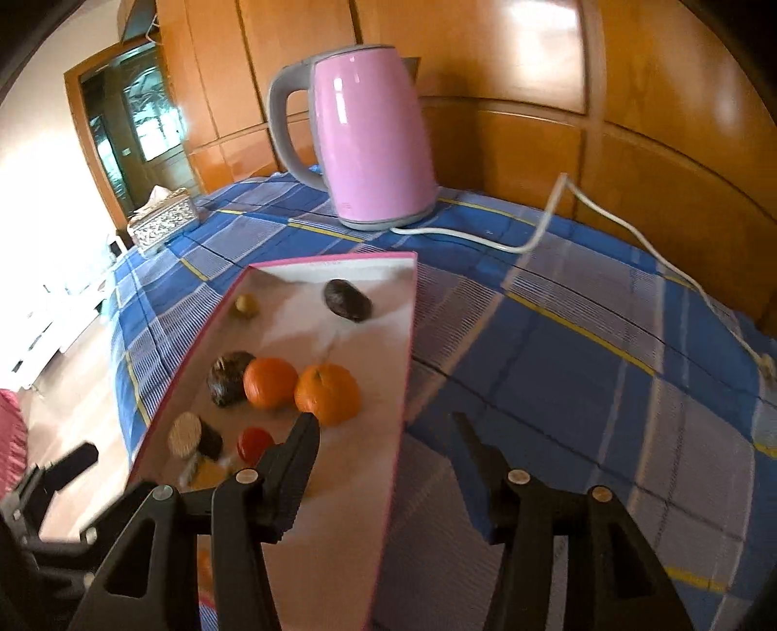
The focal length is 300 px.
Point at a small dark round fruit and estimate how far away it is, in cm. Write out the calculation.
Pixel: (347, 300)
Edges: (325, 284), (368, 319)
Apparent span = √((368 − 325)² + (319 − 284)²) = 55 px
Real span ≈ 4.8 cm
Distance from the camera = focal length × real span ÷ apparent span = 300 × 4.8 ÷ 55 = 26.2 cm
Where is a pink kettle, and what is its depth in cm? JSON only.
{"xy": [369, 141], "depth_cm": 28.5}
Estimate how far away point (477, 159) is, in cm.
39.4
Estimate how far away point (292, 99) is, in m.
0.518
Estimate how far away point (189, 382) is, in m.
0.221
